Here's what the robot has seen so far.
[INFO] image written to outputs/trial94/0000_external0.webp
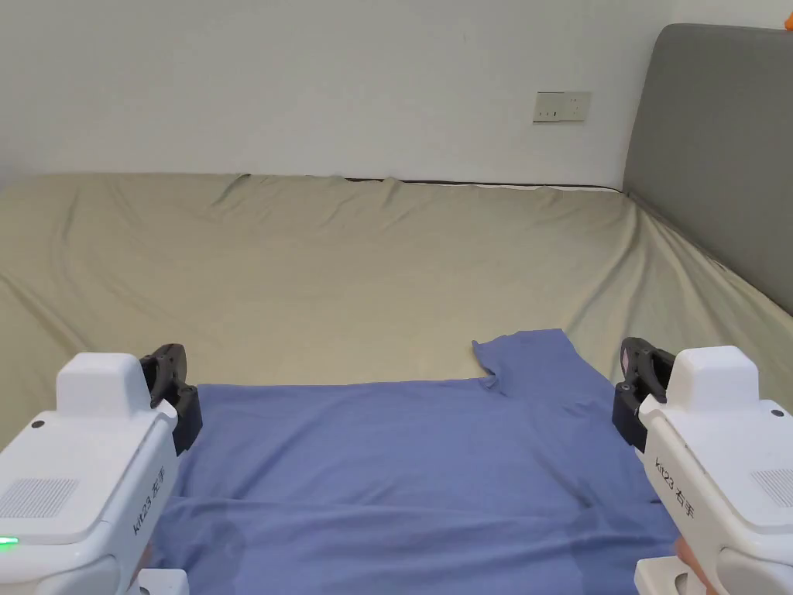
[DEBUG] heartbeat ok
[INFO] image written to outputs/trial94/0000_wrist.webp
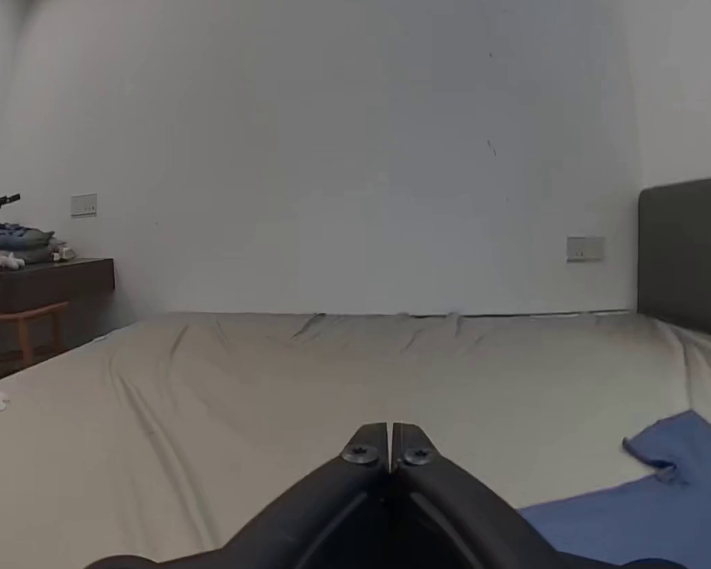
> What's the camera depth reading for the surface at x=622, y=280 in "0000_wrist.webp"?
136.7 centimeters
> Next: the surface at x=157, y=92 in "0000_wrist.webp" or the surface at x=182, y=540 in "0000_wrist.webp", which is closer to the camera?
The surface at x=182, y=540 in "0000_wrist.webp"
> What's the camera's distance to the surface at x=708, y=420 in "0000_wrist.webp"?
47.2 centimeters
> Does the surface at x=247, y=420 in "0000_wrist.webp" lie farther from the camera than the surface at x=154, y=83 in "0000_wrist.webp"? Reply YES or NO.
NO
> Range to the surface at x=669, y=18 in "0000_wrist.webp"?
89.5 centimeters
